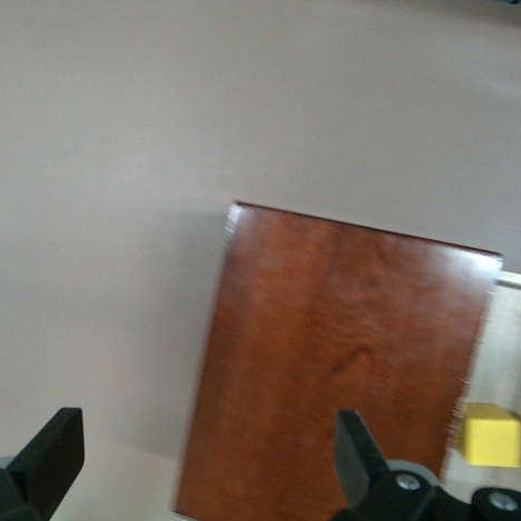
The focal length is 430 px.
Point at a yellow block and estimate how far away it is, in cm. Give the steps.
Pixel: (491, 434)
Opposite edges: (489, 465), (492, 404)
Span in pixels = sqrt((492 - 489)^2 + (465 - 404)^2) = 61 px
Physical span: about 6.4 cm
Depth = focal length * physical span / span in pixels = 430 * 6.4 / 61 = 45.1 cm
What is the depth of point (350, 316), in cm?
41.9
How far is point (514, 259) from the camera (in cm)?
58.3
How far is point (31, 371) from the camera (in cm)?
72.1
